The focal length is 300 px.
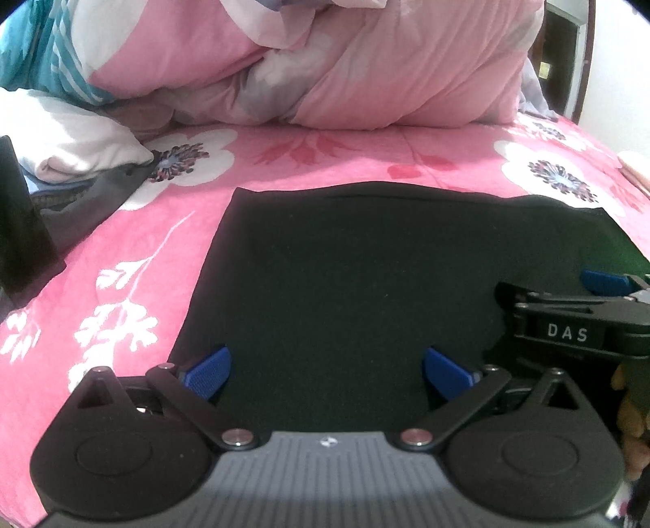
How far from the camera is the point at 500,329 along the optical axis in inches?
6.54

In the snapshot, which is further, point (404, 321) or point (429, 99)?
point (429, 99)

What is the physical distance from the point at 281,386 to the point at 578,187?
502 millimetres

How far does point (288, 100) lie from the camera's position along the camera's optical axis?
0.362 m

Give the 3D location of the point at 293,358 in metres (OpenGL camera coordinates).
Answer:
(-0.016, -0.041, -0.151)

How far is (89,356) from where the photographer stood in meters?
0.144

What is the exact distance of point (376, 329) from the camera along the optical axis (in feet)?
0.545

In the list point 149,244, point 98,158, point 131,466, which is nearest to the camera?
point 131,466

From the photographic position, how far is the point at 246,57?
1.007 ft

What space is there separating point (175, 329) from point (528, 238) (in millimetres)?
292

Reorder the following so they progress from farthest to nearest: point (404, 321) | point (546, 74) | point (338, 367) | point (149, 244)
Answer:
point (546, 74) > point (149, 244) > point (404, 321) > point (338, 367)

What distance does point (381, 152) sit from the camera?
1.206 feet

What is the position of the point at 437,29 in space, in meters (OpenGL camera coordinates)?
(0.125, 0.279, -0.237)

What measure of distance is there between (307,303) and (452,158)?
1.049 feet

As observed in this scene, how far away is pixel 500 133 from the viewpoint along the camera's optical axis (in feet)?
1.540

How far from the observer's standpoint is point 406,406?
133 millimetres

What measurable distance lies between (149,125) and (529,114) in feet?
3.307

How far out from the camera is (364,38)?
263 mm

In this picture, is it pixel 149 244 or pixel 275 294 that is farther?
pixel 149 244

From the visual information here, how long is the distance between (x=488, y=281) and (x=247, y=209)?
0.202 meters

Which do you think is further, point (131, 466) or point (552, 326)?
point (552, 326)

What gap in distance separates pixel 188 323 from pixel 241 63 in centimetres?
35.0

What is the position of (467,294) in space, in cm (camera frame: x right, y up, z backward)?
(9.4, -1.1, -18.7)
